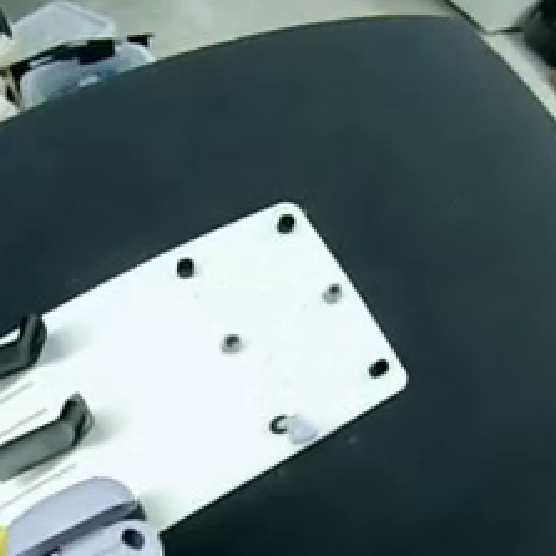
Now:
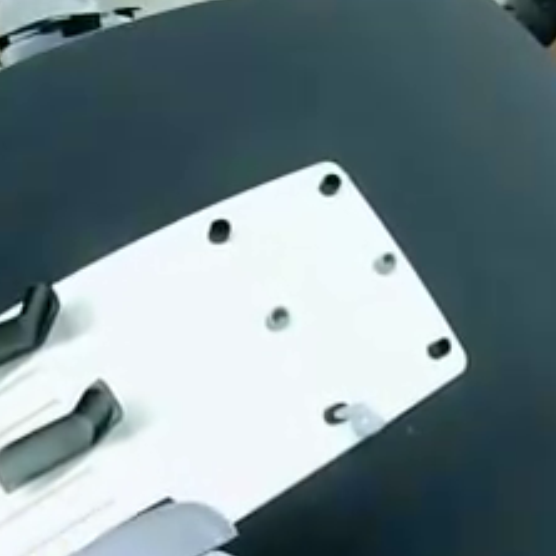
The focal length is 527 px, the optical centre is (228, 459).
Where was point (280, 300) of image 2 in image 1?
[234, 328]
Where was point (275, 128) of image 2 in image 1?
[243, 173]
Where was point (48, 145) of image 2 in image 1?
[46, 191]
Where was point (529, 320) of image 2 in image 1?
[476, 342]
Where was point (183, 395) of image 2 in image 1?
[148, 407]
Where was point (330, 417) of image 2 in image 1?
[274, 427]
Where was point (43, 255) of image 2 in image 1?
[38, 287]
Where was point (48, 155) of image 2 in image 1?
[46, 200]
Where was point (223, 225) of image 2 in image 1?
[187, 263]
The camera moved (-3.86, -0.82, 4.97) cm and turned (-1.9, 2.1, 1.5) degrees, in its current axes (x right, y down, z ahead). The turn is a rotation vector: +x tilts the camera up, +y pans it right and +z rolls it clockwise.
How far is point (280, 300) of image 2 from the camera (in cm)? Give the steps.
Same point in image 1: (234, 328)
Lens distortion: too large to triangulate
Depth by eye ≈ 28.1 cm
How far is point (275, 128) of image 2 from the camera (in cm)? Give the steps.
Same point in image 1: (243, 173)
Lens distortion: too large to triangulate
Depth by eye ≈ 30.0 cm
